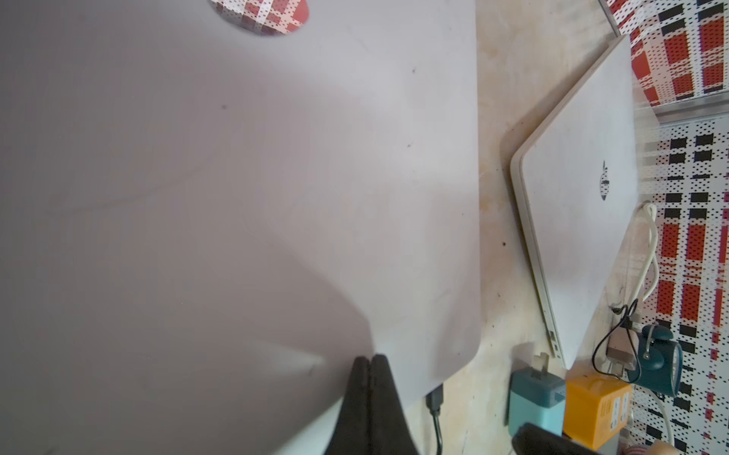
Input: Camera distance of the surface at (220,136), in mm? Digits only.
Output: 69
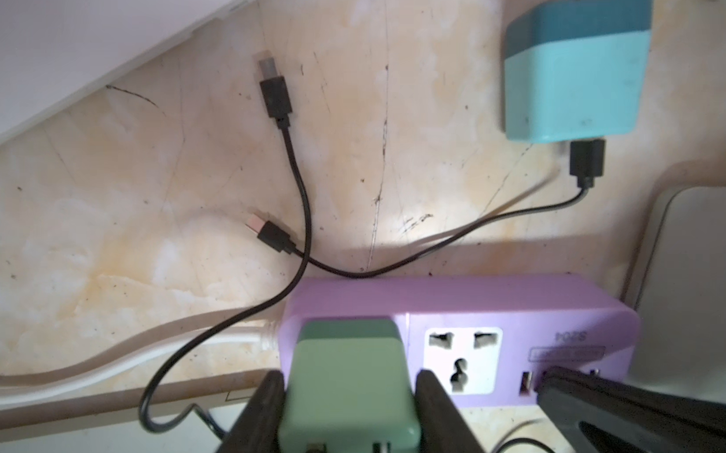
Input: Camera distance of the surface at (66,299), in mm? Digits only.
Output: 148
